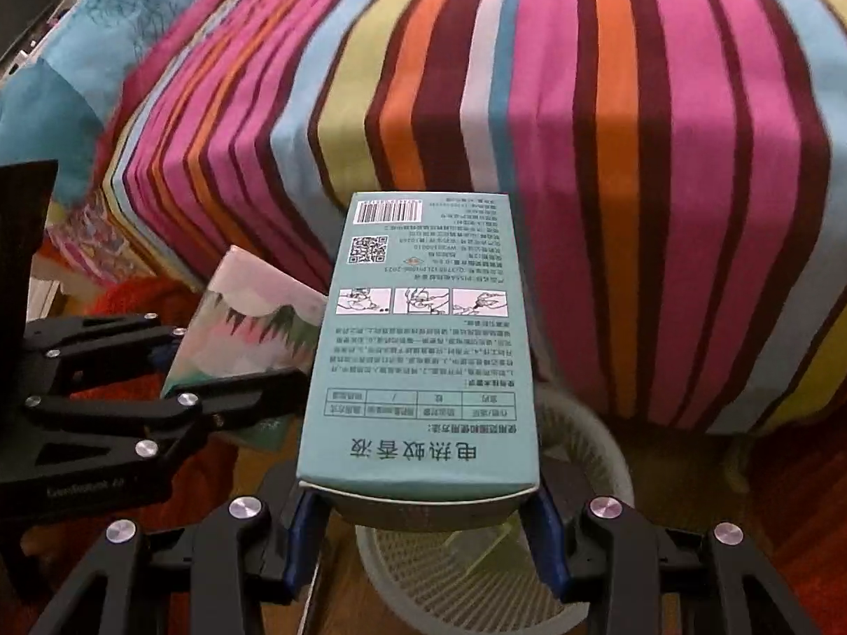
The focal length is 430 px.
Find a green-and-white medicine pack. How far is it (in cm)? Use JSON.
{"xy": [420, 410], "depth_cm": 8.1}
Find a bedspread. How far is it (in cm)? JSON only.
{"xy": [716, 91], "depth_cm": 11.7}
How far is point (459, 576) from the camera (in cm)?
41.2
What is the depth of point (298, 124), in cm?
20.7
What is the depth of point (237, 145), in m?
0.231
